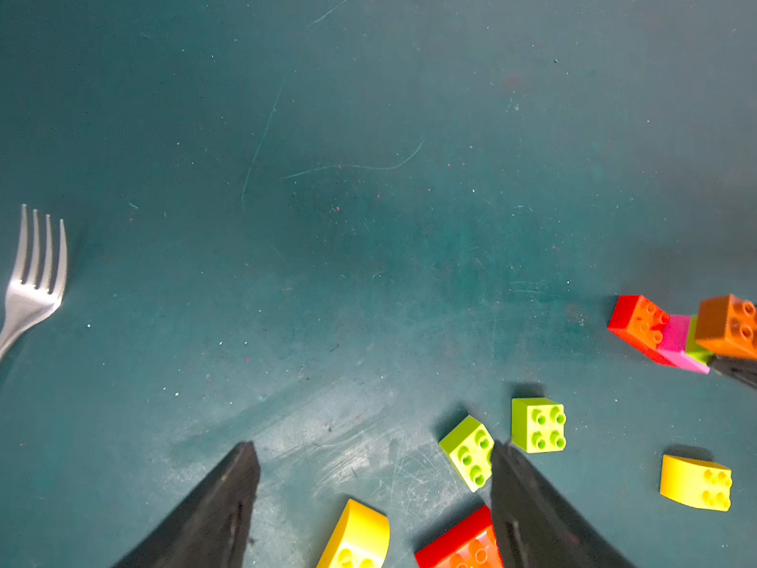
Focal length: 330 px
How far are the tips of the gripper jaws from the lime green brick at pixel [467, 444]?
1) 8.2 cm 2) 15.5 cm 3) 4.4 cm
2) 15.5 cm
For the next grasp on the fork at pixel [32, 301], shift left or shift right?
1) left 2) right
1) left
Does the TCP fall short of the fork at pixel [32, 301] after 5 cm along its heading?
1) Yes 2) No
1) Yes
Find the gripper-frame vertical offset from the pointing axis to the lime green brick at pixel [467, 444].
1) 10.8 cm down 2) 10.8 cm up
1) 10.8 cm down
